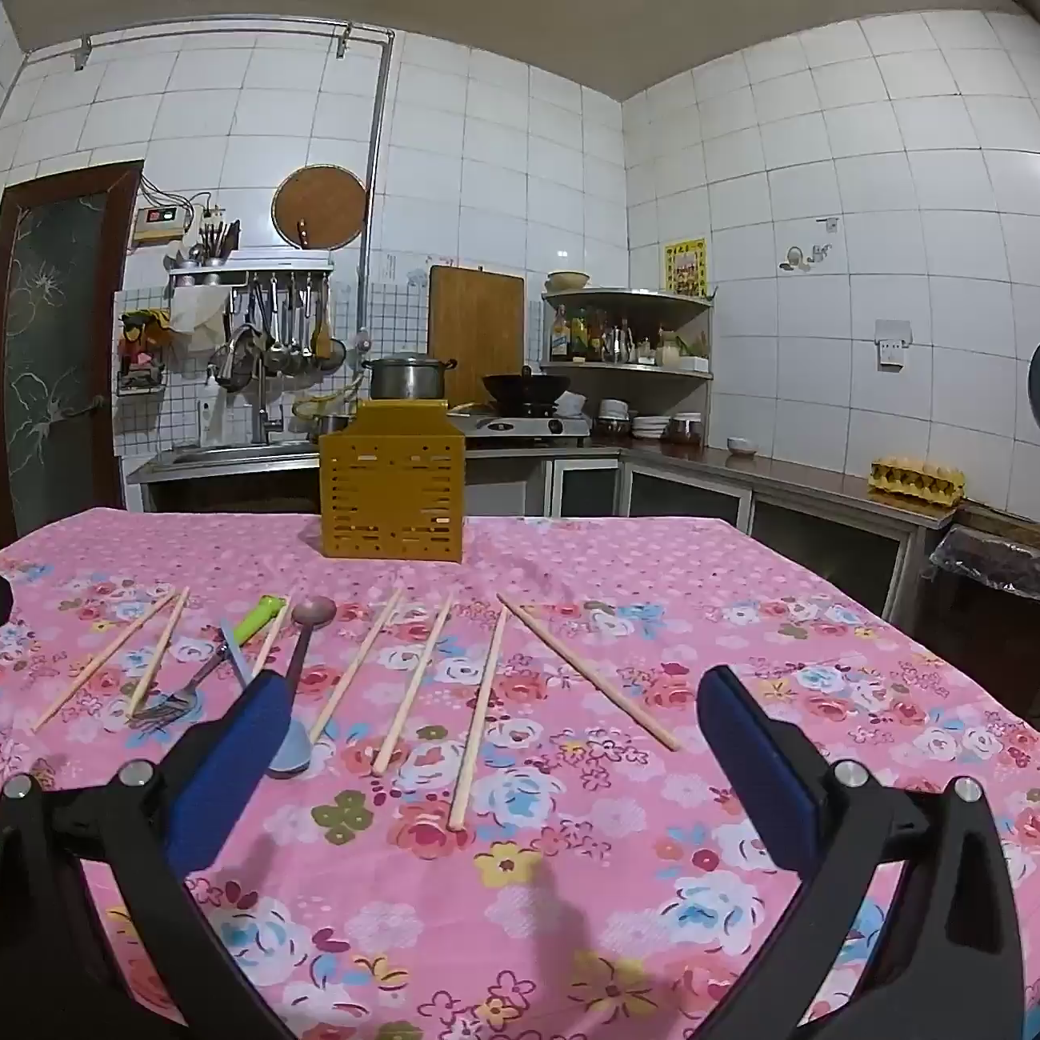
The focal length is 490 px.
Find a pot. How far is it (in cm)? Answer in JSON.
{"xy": [398, 377], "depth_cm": 147.4}
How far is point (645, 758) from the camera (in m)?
0.22
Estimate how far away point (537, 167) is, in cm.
186.3
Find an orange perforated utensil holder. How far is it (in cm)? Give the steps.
Position in the image: (394, 471)
Edge pixels: (320, 481), (463, 481)
Apparent size = 463 - 320 = 143 px
Physical size ~ 15.1 cm
Depth = focal length * physical size / apparent size = 490 * 15.1 / 143 = 51.7 cm
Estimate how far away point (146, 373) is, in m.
1.24
